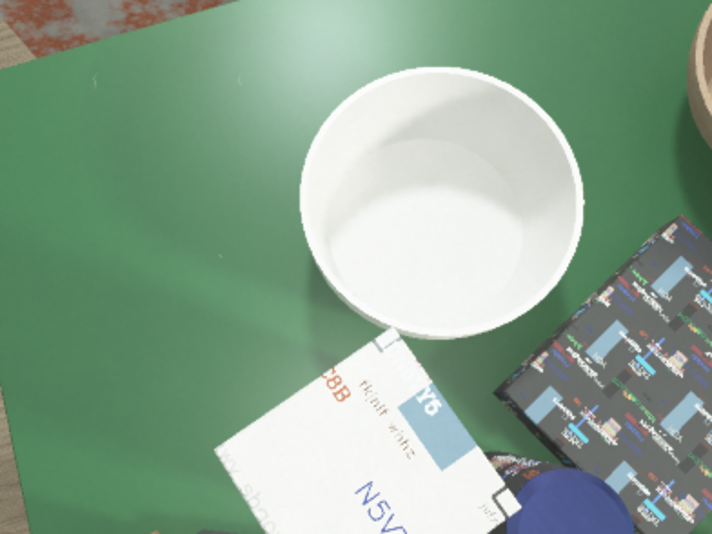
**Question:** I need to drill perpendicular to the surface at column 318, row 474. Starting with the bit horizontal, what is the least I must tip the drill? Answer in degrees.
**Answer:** Roughly 90 deg.

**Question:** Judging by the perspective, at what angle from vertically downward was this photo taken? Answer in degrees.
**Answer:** Roughly 13 deg.

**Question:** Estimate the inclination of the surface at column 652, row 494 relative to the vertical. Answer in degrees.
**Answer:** Roughly 90 deg.

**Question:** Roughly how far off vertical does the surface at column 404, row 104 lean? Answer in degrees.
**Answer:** Roughly 8 deg.

